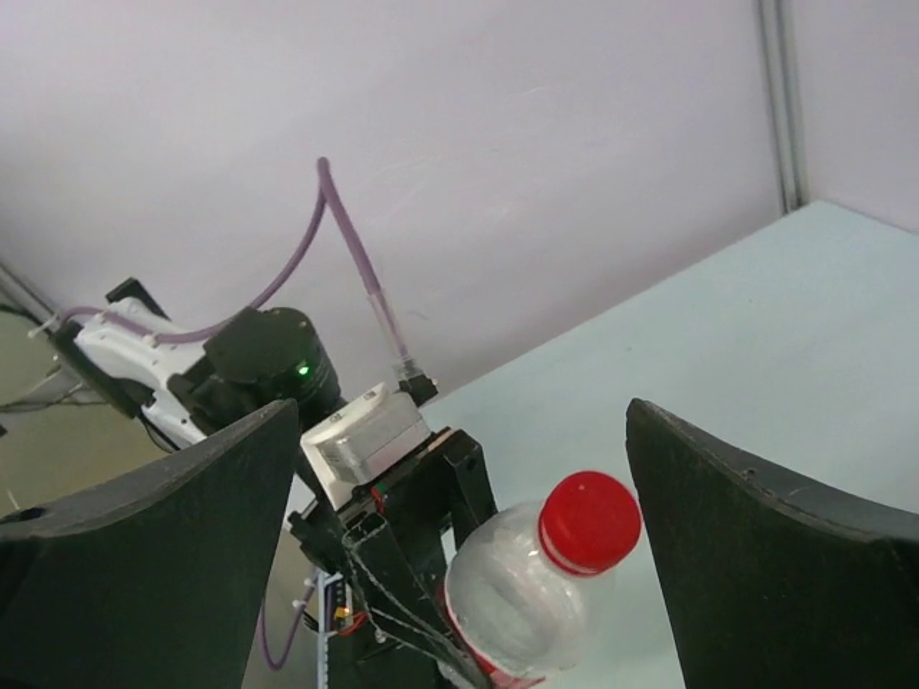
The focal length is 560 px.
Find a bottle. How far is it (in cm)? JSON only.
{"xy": [524, 584], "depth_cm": 23.2}
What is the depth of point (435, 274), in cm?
83.7
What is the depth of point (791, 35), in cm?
74.3
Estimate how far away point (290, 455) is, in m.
0.142
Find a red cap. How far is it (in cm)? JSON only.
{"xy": [589, 517], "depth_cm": 19.2}
